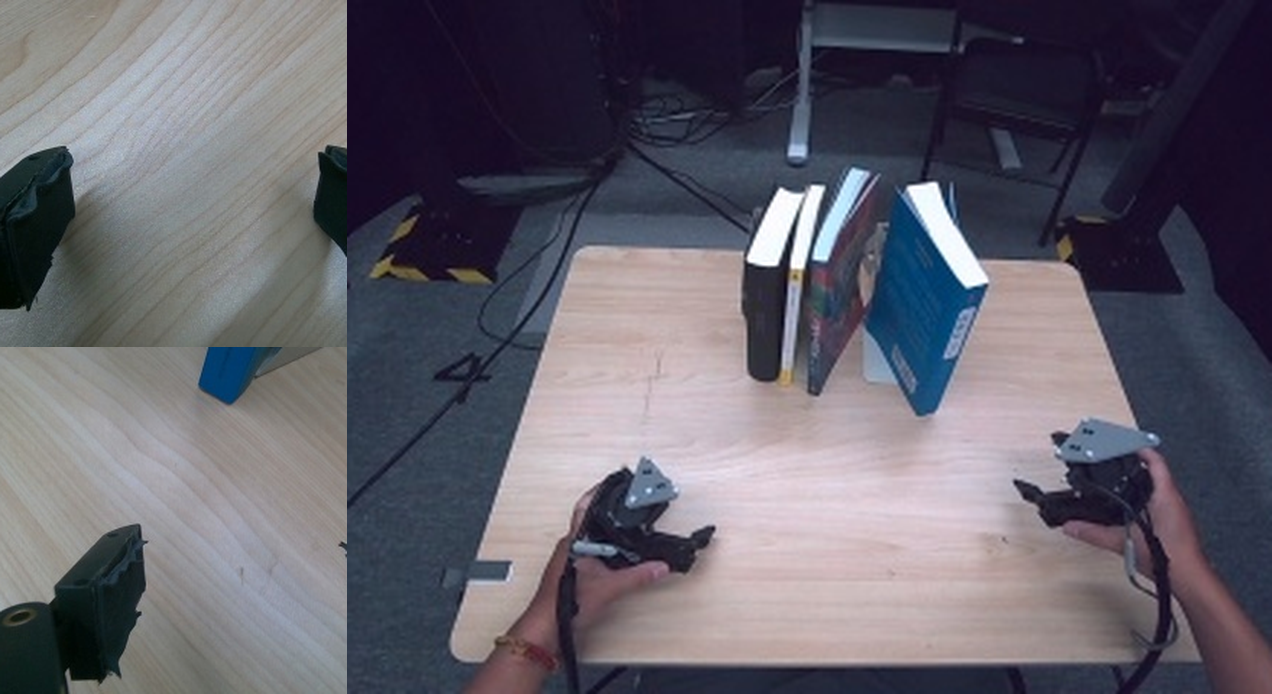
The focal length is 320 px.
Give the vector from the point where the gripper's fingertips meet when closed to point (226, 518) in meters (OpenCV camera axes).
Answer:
(0.006, -0.008, 0.076)

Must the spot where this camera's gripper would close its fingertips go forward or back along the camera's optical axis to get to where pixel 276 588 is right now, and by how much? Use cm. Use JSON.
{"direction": "forward", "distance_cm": 6.2}

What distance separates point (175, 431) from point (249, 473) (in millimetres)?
55

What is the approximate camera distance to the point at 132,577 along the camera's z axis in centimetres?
9.0

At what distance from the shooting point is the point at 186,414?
0.705 ft

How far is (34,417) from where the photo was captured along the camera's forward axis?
0.197 m

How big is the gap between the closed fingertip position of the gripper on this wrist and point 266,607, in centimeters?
7.4

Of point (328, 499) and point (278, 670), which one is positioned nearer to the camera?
point (278, 670)

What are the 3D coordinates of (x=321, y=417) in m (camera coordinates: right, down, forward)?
(0.118, -0.083, 0.235)

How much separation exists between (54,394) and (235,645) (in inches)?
7.18

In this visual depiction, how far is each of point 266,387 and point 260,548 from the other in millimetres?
136

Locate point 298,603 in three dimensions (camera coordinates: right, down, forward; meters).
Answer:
(0.071, 0.047, 0.169)

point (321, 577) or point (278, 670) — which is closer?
point (278, 670)

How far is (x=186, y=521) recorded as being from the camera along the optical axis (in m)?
0.182

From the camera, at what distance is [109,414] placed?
206 millimetres

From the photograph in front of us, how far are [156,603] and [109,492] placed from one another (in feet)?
0.221

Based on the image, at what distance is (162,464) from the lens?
195 mm

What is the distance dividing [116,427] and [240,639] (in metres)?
0.145

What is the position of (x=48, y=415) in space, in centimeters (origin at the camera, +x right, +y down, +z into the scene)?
(-7.3, -6.2, 19.9)

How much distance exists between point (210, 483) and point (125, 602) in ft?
0.404

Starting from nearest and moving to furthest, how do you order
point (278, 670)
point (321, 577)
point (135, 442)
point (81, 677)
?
point (81, 677)
point (278, 670)
point (321, 577)
point (135, 442)

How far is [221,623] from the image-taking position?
16.0 cm

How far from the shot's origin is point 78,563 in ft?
0.260

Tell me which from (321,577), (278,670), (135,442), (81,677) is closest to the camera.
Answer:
(81,677)

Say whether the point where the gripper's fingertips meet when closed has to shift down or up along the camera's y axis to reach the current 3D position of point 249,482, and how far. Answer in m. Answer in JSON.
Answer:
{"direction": "up", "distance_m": 0.031}

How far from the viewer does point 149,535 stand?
175 mm
